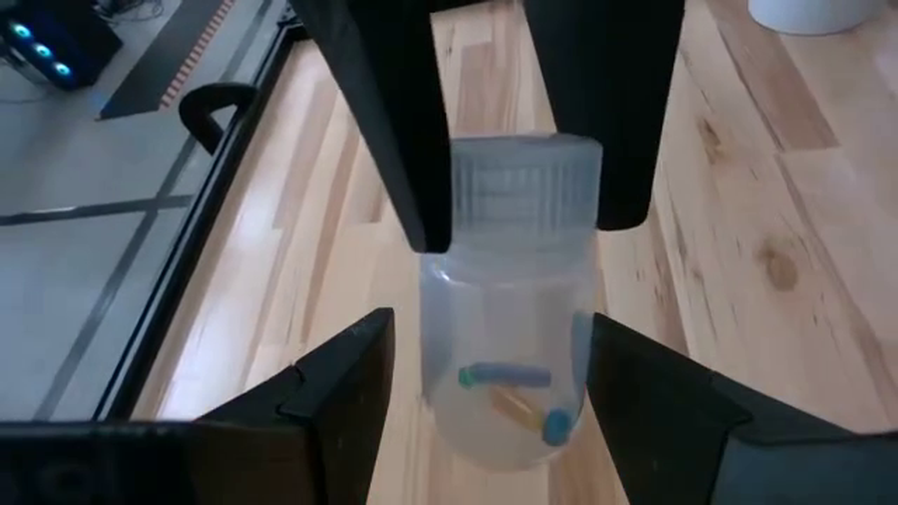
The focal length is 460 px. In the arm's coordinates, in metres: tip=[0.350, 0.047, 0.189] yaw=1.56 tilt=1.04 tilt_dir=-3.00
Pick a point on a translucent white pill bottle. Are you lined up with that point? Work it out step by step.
Translucent white pill bottle: at (508, 337)
Going straight down, the gripper lands at: (494, 336)
Offset right in the picture ≈ 0.007 m
Offset up in the picture ≈ -0.017 m
Picture right, in the arm's axes = (cos(yaw), sin(yaw)) = (cos(1.56), sin(1.56)) = (0.011, 1.000)
Picture up, in the arm's axes = (-sin(yaw), cos(yaw)) = (-1.000, 0.011)
Move = offset right * picture right + offset up * picture up = 0.007 * (0.011, 1.000) + (-0.017) * (-1.000, 0.011) = (0.017, 0.007) m
New position = tip + move = (0.350, 0.047) + (0.017, 0.007) = (0.367, 0.054) m
Length of the move = sqrt(0.017^2 + 0.007^2) = 0.018 m
Lined up (within 0.02 m)? 0.018 < 0.02, so yes
